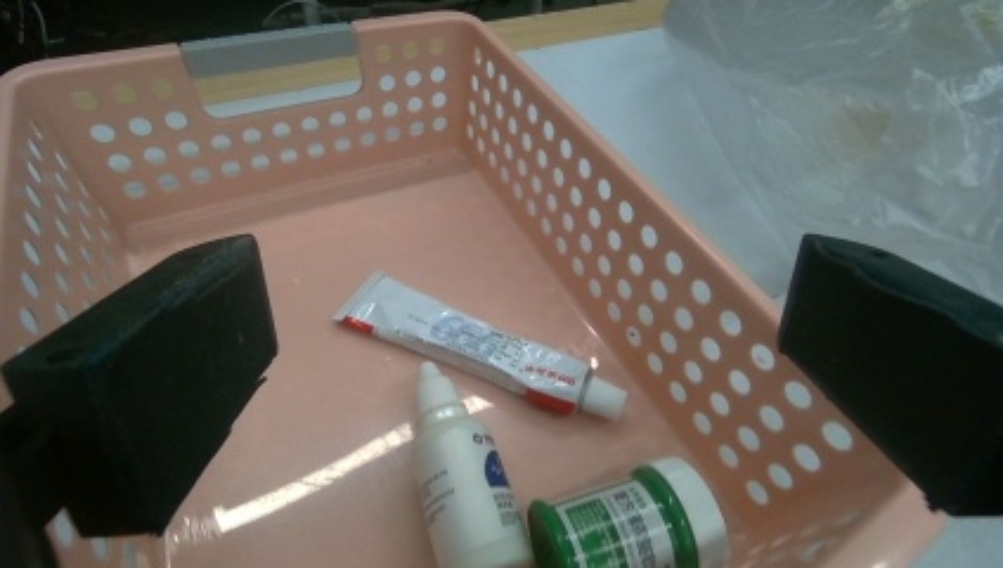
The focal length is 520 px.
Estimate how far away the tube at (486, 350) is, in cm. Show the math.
Actual size ≈ 13.3 cm
Edge pixels: (353, 295), (624, 408)
Apparent size = √((624 - 353)² + (408 - 295)²) = 294 px
Distance = focal length × actual size / apparent size = 520 × 13.3 / 294 = 23.5 cm
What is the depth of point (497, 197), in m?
0.301
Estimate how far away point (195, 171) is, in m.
0.261
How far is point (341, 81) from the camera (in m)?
0.321
